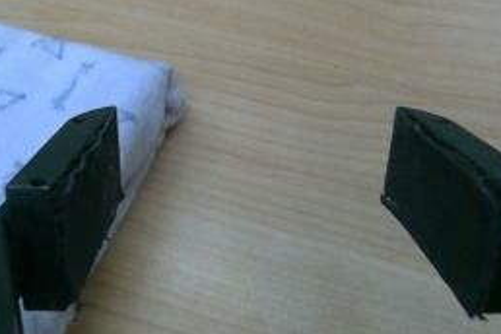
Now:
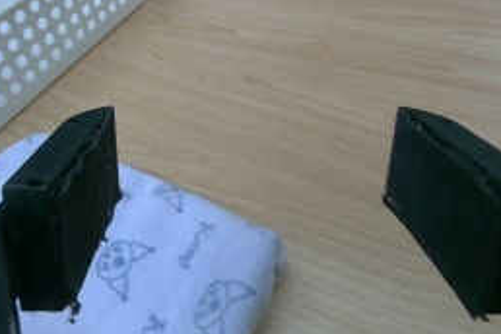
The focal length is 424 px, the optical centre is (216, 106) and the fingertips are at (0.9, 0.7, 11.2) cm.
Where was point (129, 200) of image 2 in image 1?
out of view
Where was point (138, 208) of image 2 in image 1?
[10, 59]
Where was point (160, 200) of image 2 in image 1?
[37, 50]
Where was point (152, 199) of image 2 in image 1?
[28, 49]
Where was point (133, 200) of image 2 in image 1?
[4, 54]
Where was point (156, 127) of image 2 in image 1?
out of view
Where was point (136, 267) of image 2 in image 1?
[2, 115]
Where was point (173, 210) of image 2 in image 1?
[52, 57]
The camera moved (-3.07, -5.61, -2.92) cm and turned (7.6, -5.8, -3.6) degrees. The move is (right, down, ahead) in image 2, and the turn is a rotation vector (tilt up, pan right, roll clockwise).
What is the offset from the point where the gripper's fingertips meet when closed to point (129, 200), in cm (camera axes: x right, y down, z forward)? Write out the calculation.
In image 1: out of view, so can't triangulate
Estimated depth ≈ 23.5 cm
Right of the camera = (x − centre x) × depth / focal length = (129 − 216) × 23.5 / 424 = -4.8 cm
Down from the camera = (y − centre y) × depth / focal length = (200 − 106) × 23.5 / 424 = 5.2 cm
Offset = (right, down, depth) − fingertips = (-4.8, 5.2, 23.5) − (0.9, 0.7, 11.2) = (-5.7, 4.5, 12.3) cm
Between the fingers? no
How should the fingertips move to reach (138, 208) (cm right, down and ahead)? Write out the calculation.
In image 1: (10, 59)
Lens distortion: small
With the camera's turn undone = (10, 59) rotated by (-7.6, 5.8, 3.6) degrees = (63, 105)
Disparity in y = 105 − 208 = -103 px
Pixels from centre = 105 − 106 = -1 px
Depth = (focal length × move down − pixels from centre × move ahead) / disparity = (424 × (-5.61) − (-1) × (-2.92)) / (-103) = (-2378.64 − 2.92) / (-103) = -2381.56 / (-103) = 23.1 cm
Right of the camera = (x − centre x) × depth / focal length = (138 − 216) × 23.1 / 424 = -4.2 cm
Down from the camera = (y − centre y) × depth / focal length = (208 − 106) × 23.1 / 424 = 5.6 cm
Offset = (right, down, depth) − fingertips = (-4.2, 5.6, 23.1) − (0.9, 0.7, 11.2) = (-5.1, 4.9, 11.9) cm
Between the fingers? no
